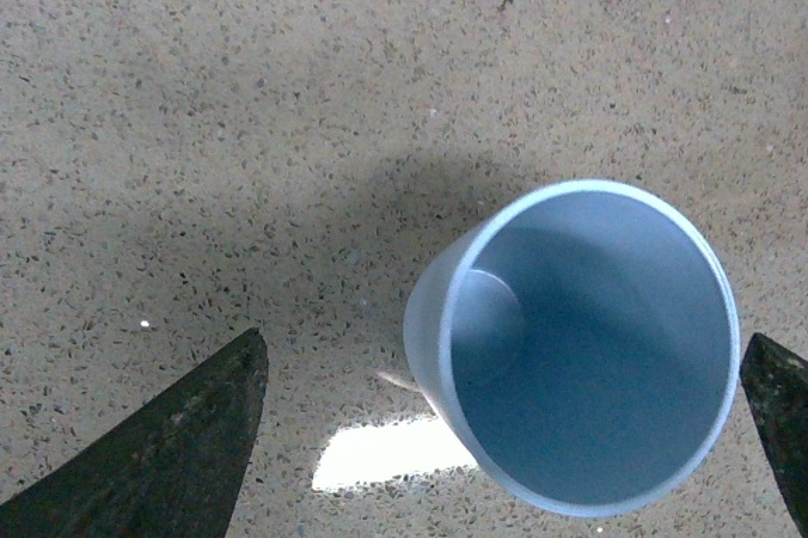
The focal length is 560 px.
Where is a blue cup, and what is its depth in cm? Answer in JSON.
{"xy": [572, 332], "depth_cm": 19.9}
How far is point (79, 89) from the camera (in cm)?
20.1
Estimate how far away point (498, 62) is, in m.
0.25
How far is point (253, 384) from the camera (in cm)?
9.6
